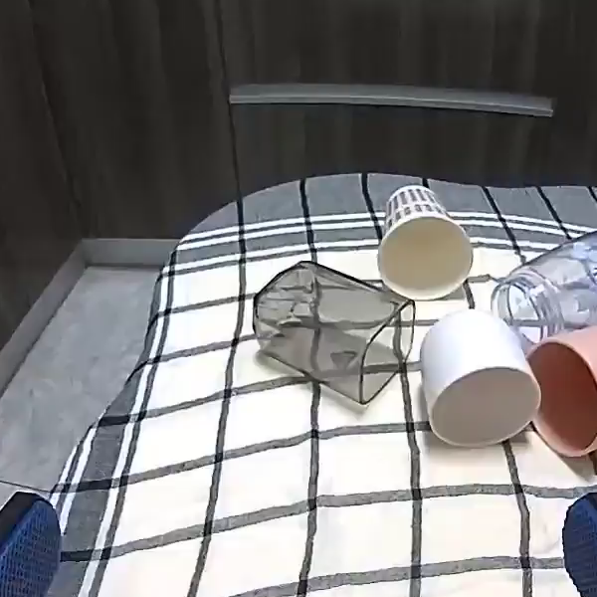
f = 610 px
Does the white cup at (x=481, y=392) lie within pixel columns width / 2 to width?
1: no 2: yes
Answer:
2
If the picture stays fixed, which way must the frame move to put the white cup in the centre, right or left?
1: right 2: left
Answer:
1
